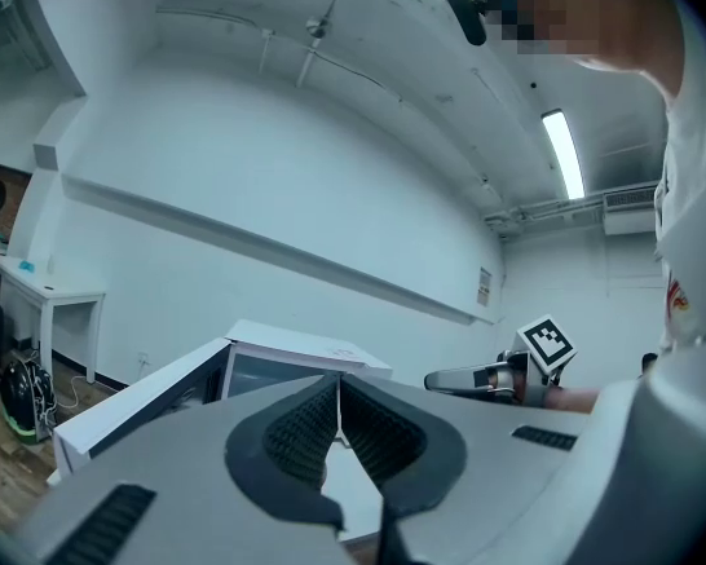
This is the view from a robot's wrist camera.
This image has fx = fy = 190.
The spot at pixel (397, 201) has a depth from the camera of 1.86 m.
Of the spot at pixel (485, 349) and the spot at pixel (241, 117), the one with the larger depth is the spot at pixel (485, 349).
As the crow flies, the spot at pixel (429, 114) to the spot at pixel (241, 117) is 1.81 m.
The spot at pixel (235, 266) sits 1.28 m from the camera.
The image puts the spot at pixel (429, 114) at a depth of 1.60 m.
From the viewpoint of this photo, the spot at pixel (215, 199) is 1.08 m away.
